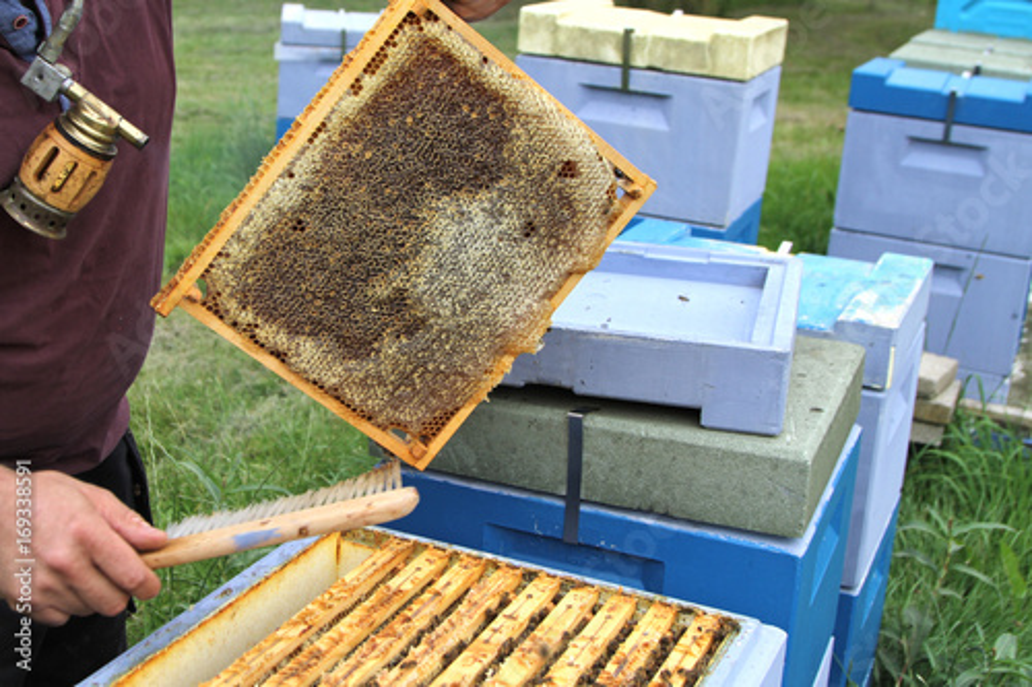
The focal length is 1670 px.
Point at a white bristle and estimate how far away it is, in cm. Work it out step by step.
Location: (294, 502)
Endpoints: (168, 533), (399, 475)
Apparent span = √((399 - 168)² + (533 - 475)²) = 238 px
Actual span ≈ 21.8 cm
Depth = focal length × actual span / apparent span = 1670 × 21.8 / 238 = 153.0 cm
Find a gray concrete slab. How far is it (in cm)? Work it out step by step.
Location: (675, 448)
Endpoints: (432, 465), (845, 440)
Apparent span = √((845 - 432)² + (465 - 440)²) = 414 px
Actual span ≈ 40.6 cm
Depth = focal length × actual span / apparent span = 1670 × 40.6 / 414 = 163.8 cm
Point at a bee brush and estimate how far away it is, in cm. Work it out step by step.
Location: (289, 518)
Endpoints: (141, 555), (413, 487)
Apparent span = √((413 - 141)² + (555 - 487)²) = 280 px
Actual span ≈ 23.9 cm
Depth = focal length × actual span / apparent span = 1670 × 23.9 / 280 = 142.5 cm
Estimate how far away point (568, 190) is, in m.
1.535
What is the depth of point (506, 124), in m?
1.515
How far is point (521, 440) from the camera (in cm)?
167.6
